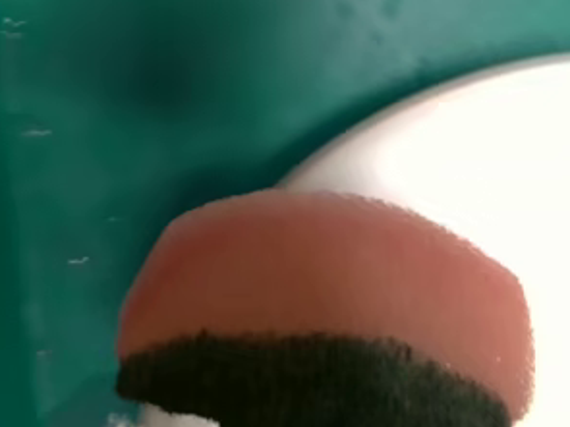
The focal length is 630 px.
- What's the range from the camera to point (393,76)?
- I'd say 133 mm.
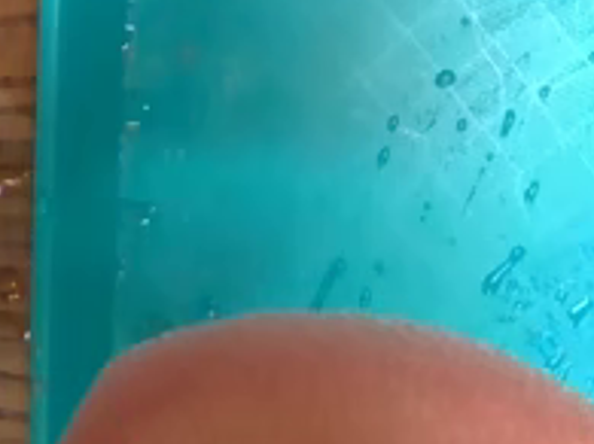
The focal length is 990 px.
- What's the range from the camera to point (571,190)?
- I'd say 213 mm.
